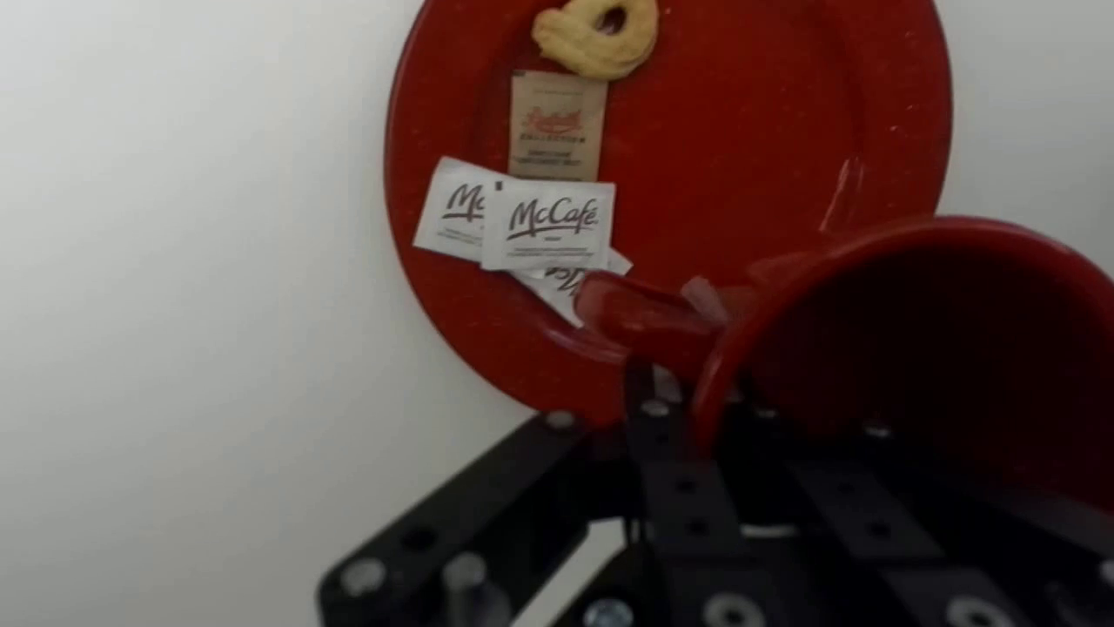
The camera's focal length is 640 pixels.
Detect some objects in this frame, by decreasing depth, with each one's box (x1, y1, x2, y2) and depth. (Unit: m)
1. white sugar packet: [511, 249, 633, 328]; 0.320 m
2. red plate: [386, 0, 951, 422]; 0.307 m
3. white sugar packet: [481, 179, 615, 270]; 0.301 m
4. brown sugar packet: [508, 71, 607, 181]; 0.294 m
5. white sugar packet: [413, 157, 510, 262]; 0.293 m
6. ring-shaped cookie: [533, 0, 658, 80]; 0.270 m

